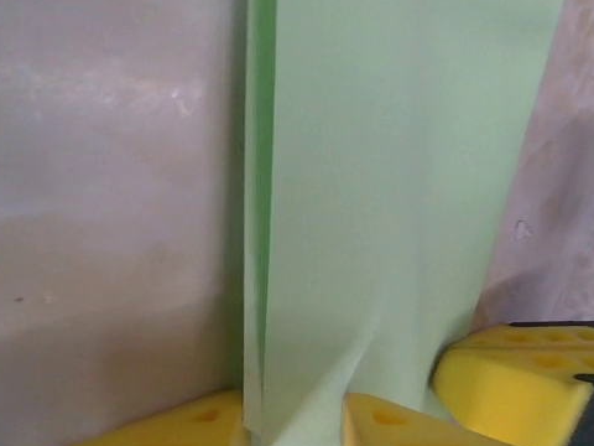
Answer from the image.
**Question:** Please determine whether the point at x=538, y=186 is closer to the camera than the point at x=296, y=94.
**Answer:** no

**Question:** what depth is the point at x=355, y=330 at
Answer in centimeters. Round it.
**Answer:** 11

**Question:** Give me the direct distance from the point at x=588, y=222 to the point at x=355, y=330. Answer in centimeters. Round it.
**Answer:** 16

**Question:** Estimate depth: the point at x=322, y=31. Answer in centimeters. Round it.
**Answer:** 8

